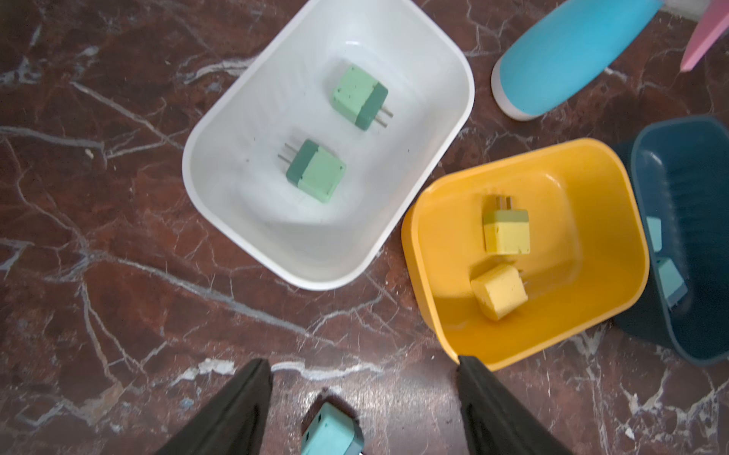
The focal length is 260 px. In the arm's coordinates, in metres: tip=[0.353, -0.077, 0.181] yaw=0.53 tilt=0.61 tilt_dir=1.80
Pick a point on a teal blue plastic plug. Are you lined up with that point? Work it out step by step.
Teal blue plastic plug: at (332, 435)
Where the gripper would land, going straight down: (329, 297)
Gap right in the picture ≈ 0.003 m
Gap up in the picture ≈ -0.110 m
Picture right, in the arm's axes = (cos(yaw), sin(yaw)) = (cos(0.53), sin(0.53)) = (0.863, 0.506)
Picture up, in the arm's axes = (-sin(yaw), cos(yaw)) = (-0.506, 0.863)
Move = gap right * picture right + gap up * picture up = 0.003 * (0.863, 0.506) + (-0.110) * (-0.506, 0.863) = (0.058, -0.093) m
Target = tip + move = (0.353, -0.077) + (0.058, -0.093) = (0.411, -0.170) m
Distance to move = sqrt(0.058^2 + (-0.093)^2) = 0.110 m
Lined up (within 0.02 m)? 0.110 >= 0.02, so no
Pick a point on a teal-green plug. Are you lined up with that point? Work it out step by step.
Teal-green plug: at (360, 93)
Where the gripper would land, going straight down: (329, 297)
Gap right in the picture ≈ 0.025 m
Gap up in the picture ≈ 0.188 m
Picture right, in the arm's axes = (cos(yaw), sin(yaw)) = (cos(0.53), sin(0.53)) = (0.863, 0.506)
Picture up, in the arm's axes = (-sin(yaw), cos(yaw)) = (-0.506, 0.863)
Move = gap right * picture right + gap up * picture up = 0.025 * (0.863, 0.506) + 0.188 * (-0.506, 0.863) = (-0.074, 0.175) m
Target = tip + move = (0.353, -0.077) + (-0.074, 0.175) = (0.279, 0.098) m
Distance to move = sqrt((-0.074)^2 + 0.175^2) = 0.190 m
Lined up (within 0.02 m)? 0.190 >= 0.02, so no
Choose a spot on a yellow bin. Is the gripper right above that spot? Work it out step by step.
Yellow bin: at (583, 269)
Where the gripper would land, going straight down: (329, 297)
Gap right in the picture ≈ 0.305 m
Gap up in the picture ≈ 0.023 m
Picture right, in the arm's axes = (cos(yaw), sin(yaw)) = (cos(0.53), sin(0.53)) = (0.863, 0.506)
Picture up, in the arm's axes = (-sin(yaw), cos(yaw)) = (-0.506, 0.863)
Move = gap right * picture right + gap up * picture up = 0.305 * (0.863, 0.506) + 0.023 * (-0.506, 0.863) = (0.252, 0.174) m
Target = tip + move = (0.353, -0.077) + (0.252, 0.174) = (0.605, 0.097) m
Distance to move = sqrt(0.252^2 + 0.174^2) = 0.306 m
Lined up (within 0.02 m)? 0.306 >= 0.02, so no
